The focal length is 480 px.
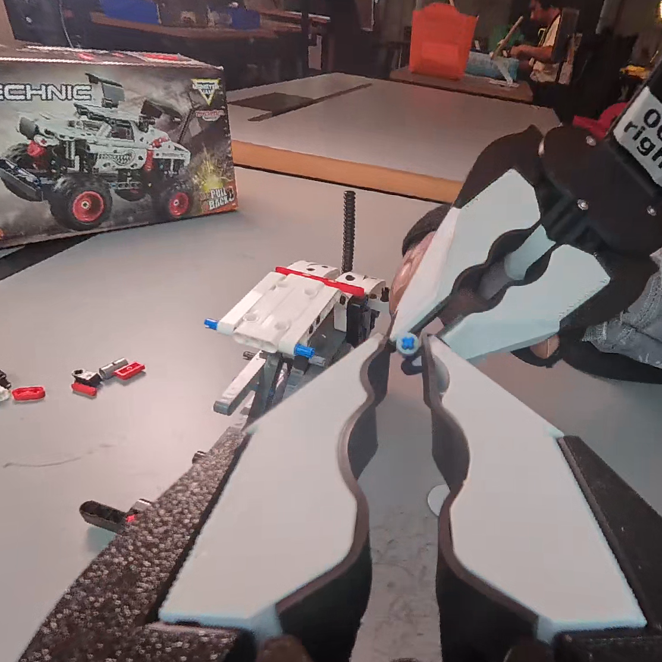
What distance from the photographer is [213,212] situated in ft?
1.97

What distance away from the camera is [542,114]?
143.9 centimetres

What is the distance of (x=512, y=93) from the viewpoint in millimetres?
2496

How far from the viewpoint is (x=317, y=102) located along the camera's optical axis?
3.766 feet

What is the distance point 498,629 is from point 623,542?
24 millimetres

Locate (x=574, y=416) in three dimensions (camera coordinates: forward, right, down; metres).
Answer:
(0.308, 0.175, 0.061)

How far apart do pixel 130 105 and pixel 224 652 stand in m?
0.53

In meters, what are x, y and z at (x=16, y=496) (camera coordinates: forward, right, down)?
(0.253, -0.147, 0.084)

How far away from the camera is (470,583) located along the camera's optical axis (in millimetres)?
62

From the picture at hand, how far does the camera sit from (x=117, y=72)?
494mm

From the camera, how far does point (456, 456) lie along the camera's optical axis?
0.10 meters

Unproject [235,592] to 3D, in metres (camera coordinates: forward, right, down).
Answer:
(0.065, -0.012, 0.037)

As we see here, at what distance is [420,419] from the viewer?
303mm

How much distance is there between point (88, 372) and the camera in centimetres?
33.0
